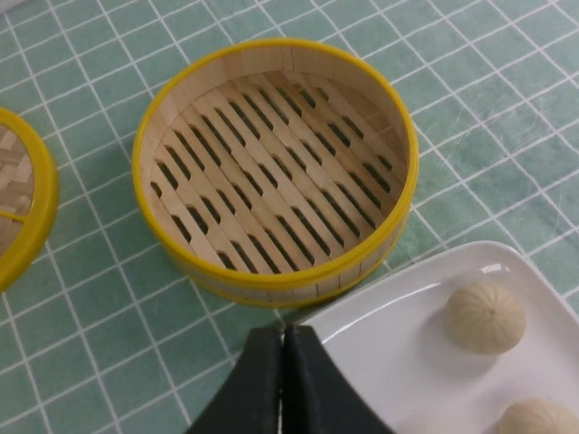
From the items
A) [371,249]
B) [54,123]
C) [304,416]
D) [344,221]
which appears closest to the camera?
[304,416]

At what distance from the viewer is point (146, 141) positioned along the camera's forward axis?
44.4 centimetres

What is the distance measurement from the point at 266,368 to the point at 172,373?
1.127ft

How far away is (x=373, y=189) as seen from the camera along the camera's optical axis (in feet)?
1.475

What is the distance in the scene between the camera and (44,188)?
46.8 centimetres

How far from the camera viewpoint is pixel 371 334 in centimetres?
41.7

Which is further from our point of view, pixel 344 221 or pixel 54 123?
pixel 54 123

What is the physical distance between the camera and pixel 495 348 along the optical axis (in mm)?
385

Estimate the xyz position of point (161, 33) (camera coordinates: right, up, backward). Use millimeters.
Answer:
(-133, 191, -564)

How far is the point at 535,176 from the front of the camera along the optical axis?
472 millimetres

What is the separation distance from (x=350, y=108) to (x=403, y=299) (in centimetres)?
17.1

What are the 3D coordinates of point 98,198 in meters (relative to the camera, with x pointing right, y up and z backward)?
(-0.172, 0.017, -0.483)

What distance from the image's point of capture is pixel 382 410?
1.295 ft

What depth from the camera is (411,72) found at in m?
0.526

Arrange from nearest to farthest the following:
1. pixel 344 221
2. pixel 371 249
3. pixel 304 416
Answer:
pixel 304 416, pixel 371 249, pixel 344 221

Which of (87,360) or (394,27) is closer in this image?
(87,360)

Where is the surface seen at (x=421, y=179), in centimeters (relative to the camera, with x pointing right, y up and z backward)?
(11.3, 3.2, -47.6)

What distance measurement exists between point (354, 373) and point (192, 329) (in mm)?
130

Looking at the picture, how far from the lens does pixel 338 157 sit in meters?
0.462

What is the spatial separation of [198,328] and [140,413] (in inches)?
2.95

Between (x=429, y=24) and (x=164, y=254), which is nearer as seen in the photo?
(x=164, y=254)

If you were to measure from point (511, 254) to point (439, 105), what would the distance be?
0.156 meters

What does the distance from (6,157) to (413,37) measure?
40.0cm
